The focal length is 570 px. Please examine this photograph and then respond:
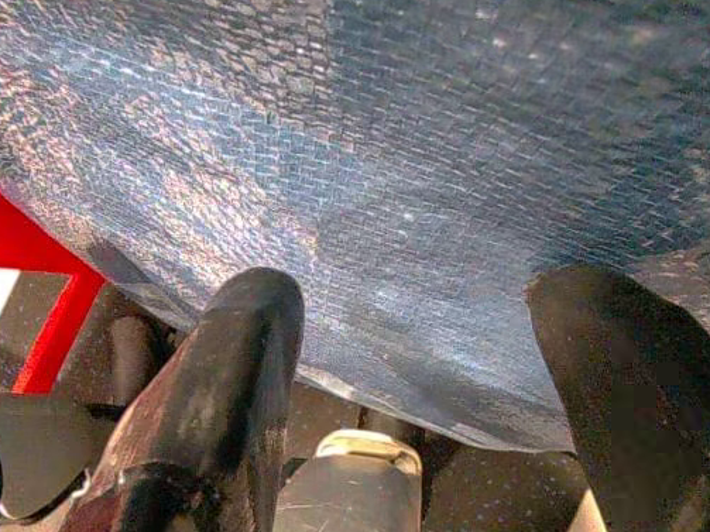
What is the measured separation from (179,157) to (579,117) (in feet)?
0.26

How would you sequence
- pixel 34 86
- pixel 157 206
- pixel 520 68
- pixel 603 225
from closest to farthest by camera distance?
pixel 520 68 < pixel 603 225 < pixel 34 86 < pixel 157 206

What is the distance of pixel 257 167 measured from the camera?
0.349 ft

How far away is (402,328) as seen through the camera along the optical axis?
16.5cm

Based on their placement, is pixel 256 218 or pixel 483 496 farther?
pixel 483 496

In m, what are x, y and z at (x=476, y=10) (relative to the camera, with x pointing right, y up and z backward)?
(0.013, 0.028, -0.062)

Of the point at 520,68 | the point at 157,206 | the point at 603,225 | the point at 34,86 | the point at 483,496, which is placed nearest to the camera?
the point at 520,68

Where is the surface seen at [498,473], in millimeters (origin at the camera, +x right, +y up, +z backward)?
(149, -216, -597)

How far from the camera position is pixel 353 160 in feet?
0.30

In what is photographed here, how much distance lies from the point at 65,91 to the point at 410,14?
77 millimetres

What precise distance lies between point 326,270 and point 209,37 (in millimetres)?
75

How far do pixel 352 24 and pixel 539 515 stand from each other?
24.57 inches

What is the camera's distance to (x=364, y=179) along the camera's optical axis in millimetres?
97

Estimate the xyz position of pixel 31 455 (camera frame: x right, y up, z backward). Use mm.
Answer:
(-241, -141, -417)

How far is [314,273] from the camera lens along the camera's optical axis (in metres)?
0.15

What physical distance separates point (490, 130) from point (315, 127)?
0.03 m

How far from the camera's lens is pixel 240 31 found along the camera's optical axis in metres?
0.07

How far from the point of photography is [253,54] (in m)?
0.08

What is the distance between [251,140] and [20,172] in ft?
0.38

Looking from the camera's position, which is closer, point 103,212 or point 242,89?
point 242,89

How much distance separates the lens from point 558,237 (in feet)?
0.31

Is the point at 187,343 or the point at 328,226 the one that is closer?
the point at 187,343

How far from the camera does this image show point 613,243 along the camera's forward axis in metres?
0.09
